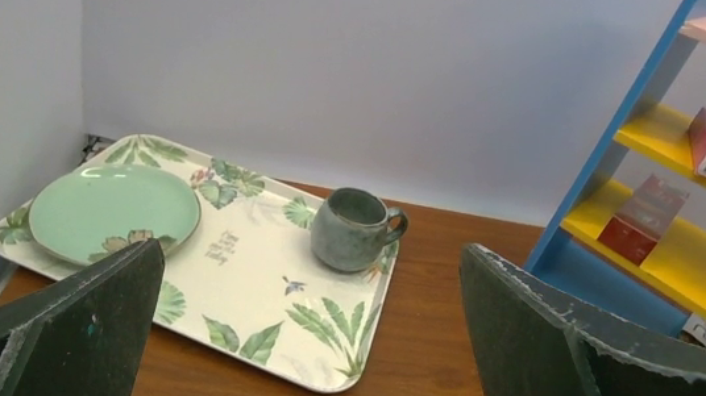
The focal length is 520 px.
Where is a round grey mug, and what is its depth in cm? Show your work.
Position in the image: (351, 226)
Opposite edges: (336, 269), (374, 196)
Apparent span = √((374 - 336)² + (269 - 196)²) = 82 px
Real span ≈ 10.7 cm
Distance from the camera = focal length · real span / apparent span = 520 · 10.7 / 82 = 67.9 cm
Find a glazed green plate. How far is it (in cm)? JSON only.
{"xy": [94, 211], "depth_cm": 63.9}
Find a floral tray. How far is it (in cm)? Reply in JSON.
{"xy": [245, 290], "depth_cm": 60.6}
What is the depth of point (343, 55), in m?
0.756
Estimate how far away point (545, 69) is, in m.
0.772
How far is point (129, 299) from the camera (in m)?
0.123
